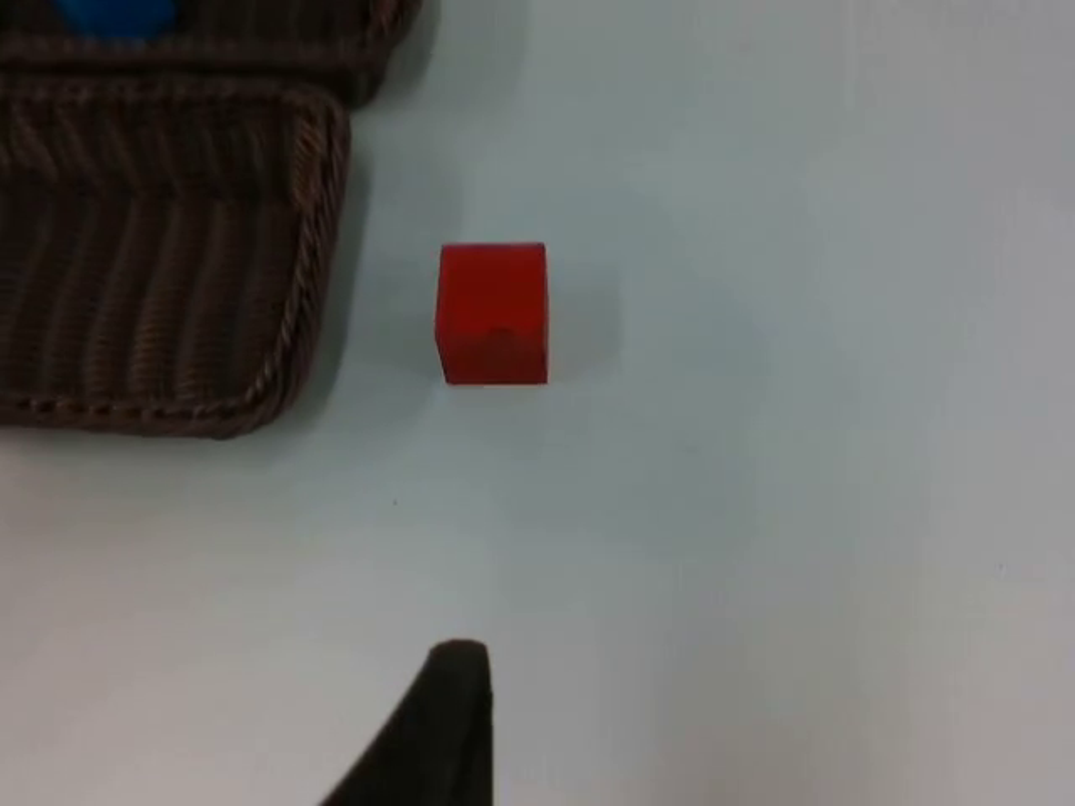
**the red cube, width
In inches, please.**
2.0

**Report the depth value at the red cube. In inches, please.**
17.8

